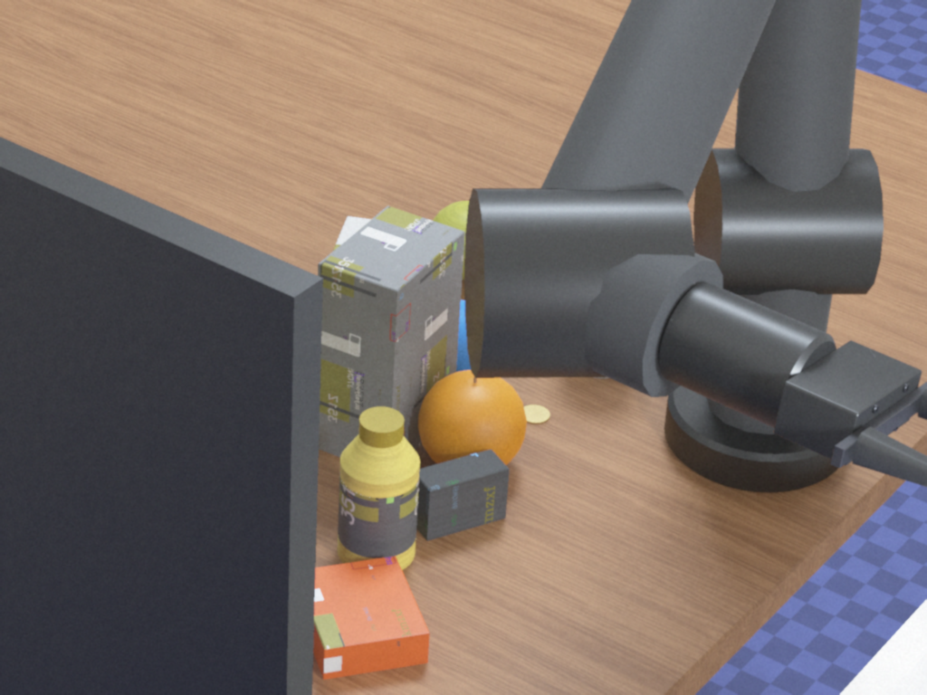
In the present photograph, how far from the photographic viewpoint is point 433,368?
1.868 m

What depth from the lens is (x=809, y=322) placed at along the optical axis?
71.63 inches

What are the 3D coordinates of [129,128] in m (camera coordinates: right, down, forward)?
(-0.294, -0.194, 2.264)

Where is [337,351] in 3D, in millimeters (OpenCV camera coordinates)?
(-90, 3, 1825)

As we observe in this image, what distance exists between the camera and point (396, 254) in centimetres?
180.8

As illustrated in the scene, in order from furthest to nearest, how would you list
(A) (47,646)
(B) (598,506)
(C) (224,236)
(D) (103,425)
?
(B) (598,506)
(A) (47,646)
(D) (103,425)
(C) (224,236)

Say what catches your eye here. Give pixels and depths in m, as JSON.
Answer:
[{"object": "coin", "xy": [536, 414], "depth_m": 1.929}]

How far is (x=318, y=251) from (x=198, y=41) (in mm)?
386

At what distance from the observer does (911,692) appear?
1.362m

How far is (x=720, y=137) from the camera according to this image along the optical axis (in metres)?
2.306

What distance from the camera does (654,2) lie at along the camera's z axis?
4.907ft

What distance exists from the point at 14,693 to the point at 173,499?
21.5 centimetres

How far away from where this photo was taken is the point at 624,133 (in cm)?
142.4

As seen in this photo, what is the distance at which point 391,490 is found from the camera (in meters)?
1.725

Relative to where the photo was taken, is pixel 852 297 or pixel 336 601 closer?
pixel 336 601

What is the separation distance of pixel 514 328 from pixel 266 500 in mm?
239

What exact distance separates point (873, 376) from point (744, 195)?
453 mm

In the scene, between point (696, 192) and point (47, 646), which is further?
point (696, 192)
